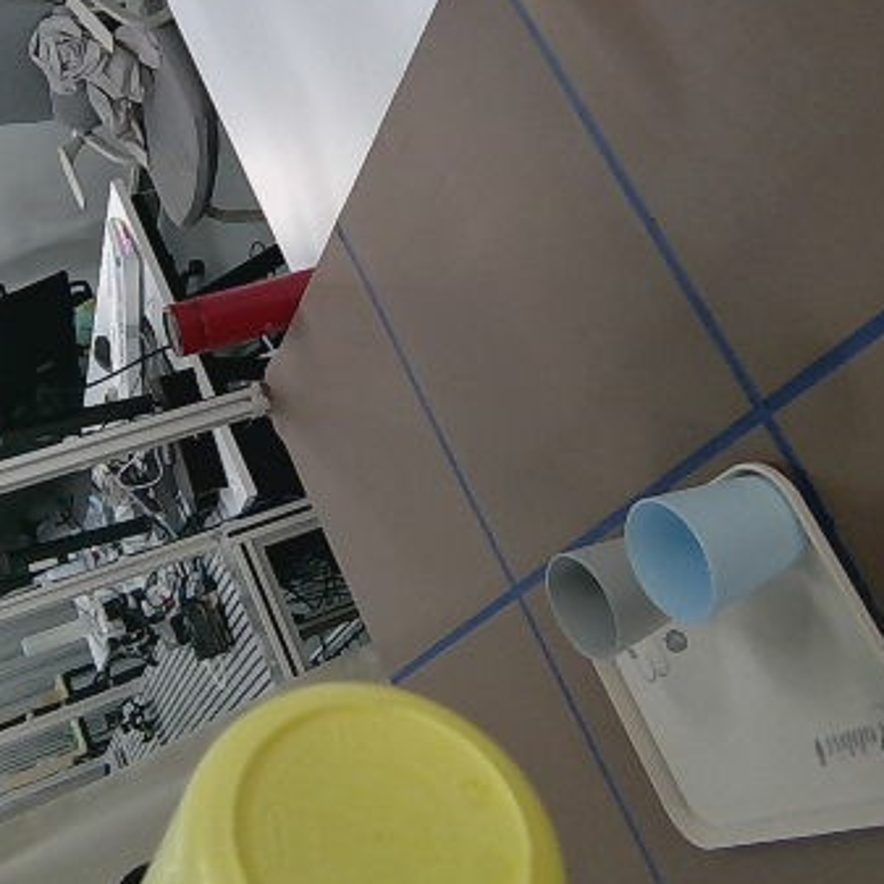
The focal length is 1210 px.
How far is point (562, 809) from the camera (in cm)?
111.7
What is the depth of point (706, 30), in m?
0.694
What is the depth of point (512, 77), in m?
0.879
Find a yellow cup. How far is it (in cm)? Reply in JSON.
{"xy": [352, 830], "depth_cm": 17.4}
